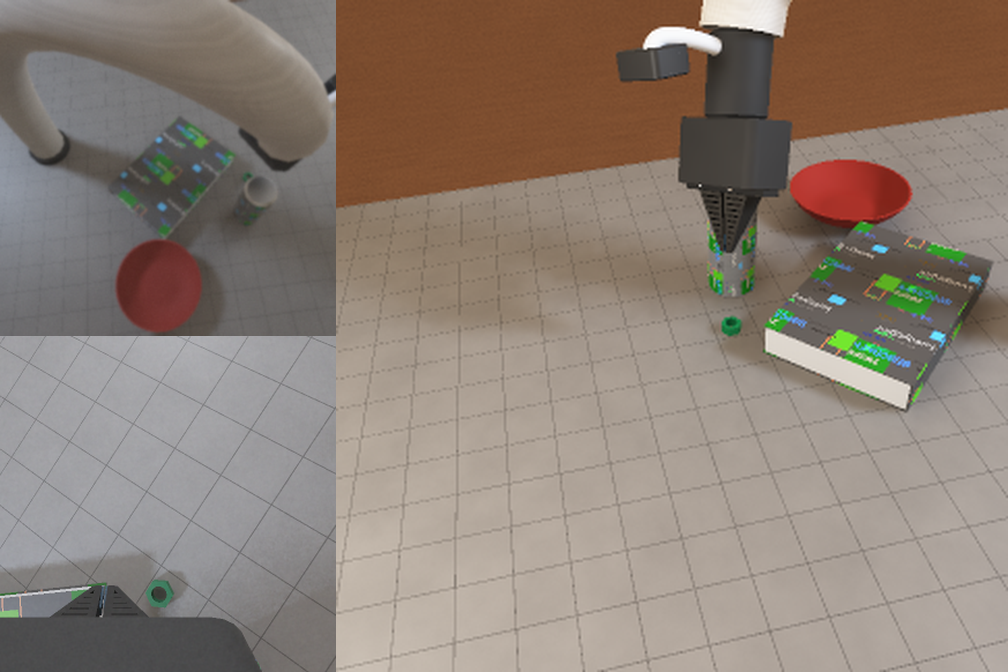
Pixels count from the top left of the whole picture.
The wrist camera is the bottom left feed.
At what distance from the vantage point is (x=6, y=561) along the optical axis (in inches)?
11.50

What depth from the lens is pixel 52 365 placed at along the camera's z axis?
12.00 inches

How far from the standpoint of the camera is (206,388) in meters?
0.283

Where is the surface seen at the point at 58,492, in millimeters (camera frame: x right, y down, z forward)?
(-104, -11, 292)

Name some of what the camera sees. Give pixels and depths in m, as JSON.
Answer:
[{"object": "nut", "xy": [154, 598], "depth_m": 0.266}]

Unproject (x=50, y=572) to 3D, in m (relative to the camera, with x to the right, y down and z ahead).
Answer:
(-0.108, 0.062, 0.286)

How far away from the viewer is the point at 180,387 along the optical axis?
0.286m

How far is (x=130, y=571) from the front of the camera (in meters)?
0.277

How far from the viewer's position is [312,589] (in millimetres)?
260

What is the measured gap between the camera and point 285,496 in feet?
0.878

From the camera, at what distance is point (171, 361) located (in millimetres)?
289
